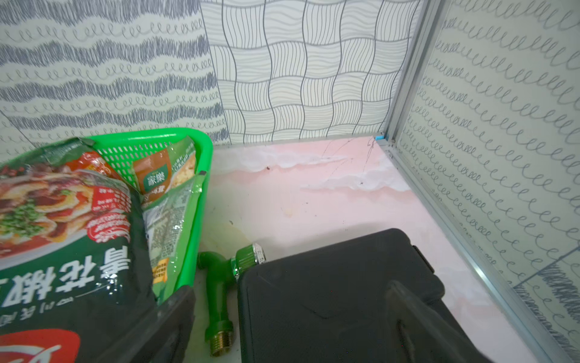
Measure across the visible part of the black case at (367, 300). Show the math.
Physical size ≈ 18.2 cm
Endpoints: (240, 335), (440, 281)
Apparent size = √((440 − 240)² + (335 − 281)²) = 207 px
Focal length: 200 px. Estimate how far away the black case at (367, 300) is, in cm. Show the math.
Distance from the camera = focal length × physical size ÷ apparent size = 200 × 18.2 ÷ 207 = 17.6 cm
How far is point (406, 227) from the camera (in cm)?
30.3
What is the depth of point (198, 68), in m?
0.380
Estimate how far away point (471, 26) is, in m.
0.308
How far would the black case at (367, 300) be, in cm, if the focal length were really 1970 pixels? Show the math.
Distance from the camera = focal length × physical size ÷ apparent size = 1970 × 18.2 ÷ 207 = 173.2 cm
